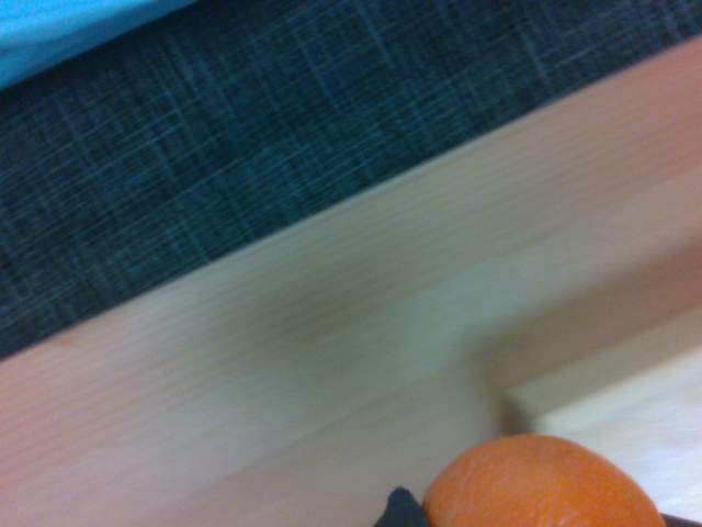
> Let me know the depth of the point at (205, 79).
About 23.0 in.
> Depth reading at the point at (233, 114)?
About 23.1 in.
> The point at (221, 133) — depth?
About 23.1 in.
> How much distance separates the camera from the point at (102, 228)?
About 22.8 in.
